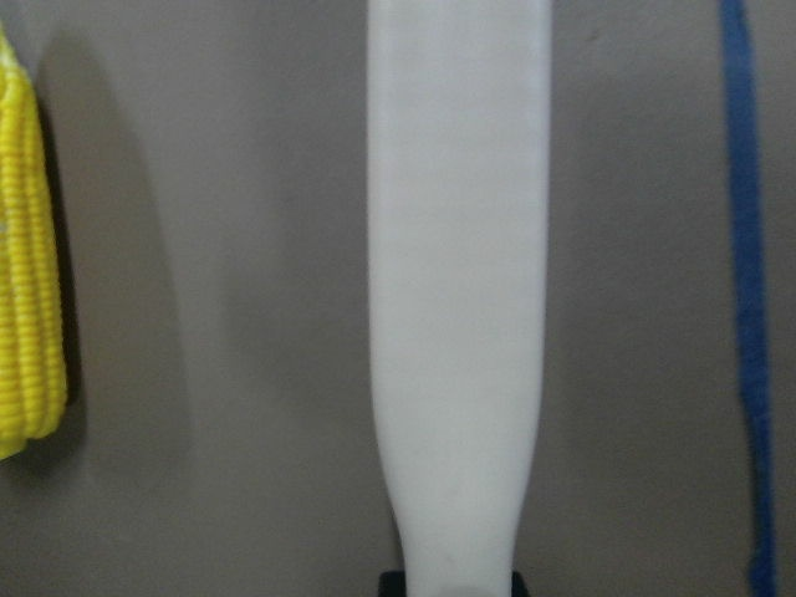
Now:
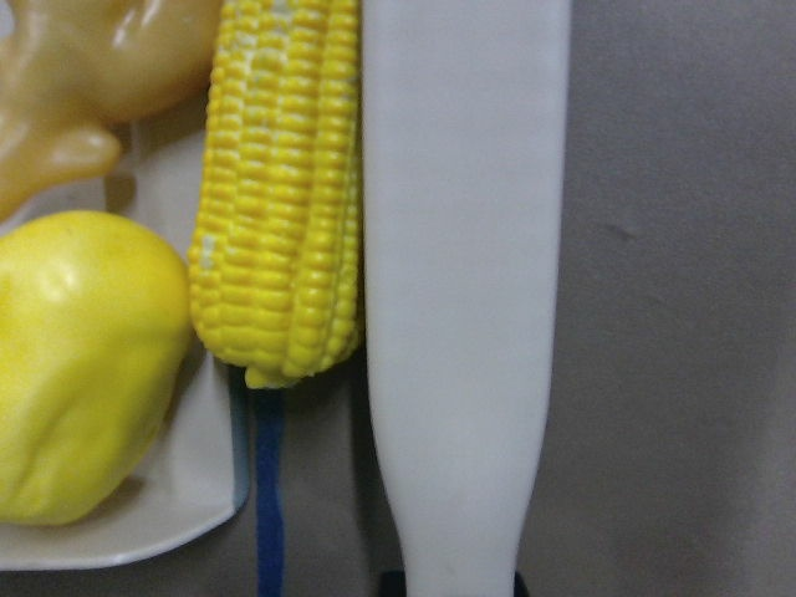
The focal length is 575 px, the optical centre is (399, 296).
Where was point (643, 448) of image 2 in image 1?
[60, 475]
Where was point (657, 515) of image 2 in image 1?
[72, 518]
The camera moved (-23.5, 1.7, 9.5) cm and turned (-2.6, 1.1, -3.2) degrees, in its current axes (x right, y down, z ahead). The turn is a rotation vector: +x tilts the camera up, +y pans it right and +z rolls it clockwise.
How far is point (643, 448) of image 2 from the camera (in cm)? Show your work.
Match in image 1: (60, 475)
Lens distortion: small
Corrected for the turn = (60, 475) rotated by (2.6, -1.1, 3.2) degrees = (40, 429)
Disparity in x = 40 − 643 = -603 px
Pixels from centre = 40 − 399 = -359 px
Depth = (focal length × move right − pixels from centre × move ahead) / disparity = (575 × (-23.5) − (-359) × 9.5) / (-603) = (-13512.5 − (-3410.5)) / (-603) = -10102 / (-603) = 16.8 cm
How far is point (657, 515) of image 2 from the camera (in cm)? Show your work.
Match in image 1: (72, 518)
Lens distortion: small
Corrected for the turn = (72, 518) rotated by (2.6, -1.1, 3.2) degrees = (51, 472)
Disparity in x = 51 − 657 = -606 px
Pixels from centre = 51 − 399 = -348 px
Depth = (focal length × move right − pixels from centre × move ahead) / disparity = (575 × (-23.5) − (-348) × 9.5) / (-606) = (-13512.5 − (-3306)) / (-606) = -10206.5 / (-606) = 16.8 cm
